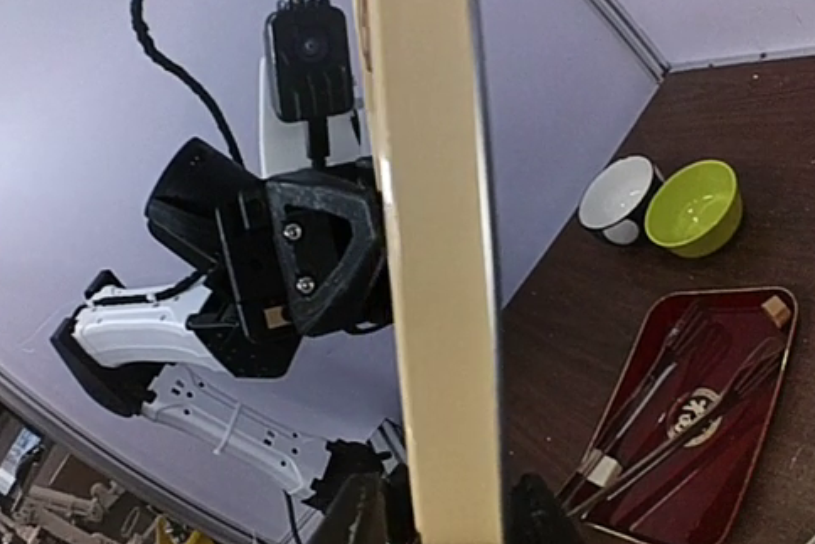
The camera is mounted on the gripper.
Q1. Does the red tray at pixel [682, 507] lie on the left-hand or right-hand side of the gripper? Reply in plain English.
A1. Horizontally, the red tray is offset from the gripper to the right.

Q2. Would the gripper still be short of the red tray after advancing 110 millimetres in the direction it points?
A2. Yes

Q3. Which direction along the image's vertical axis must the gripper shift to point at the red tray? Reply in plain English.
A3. In the gripper's camera frame, the direction toward the red tray is down.

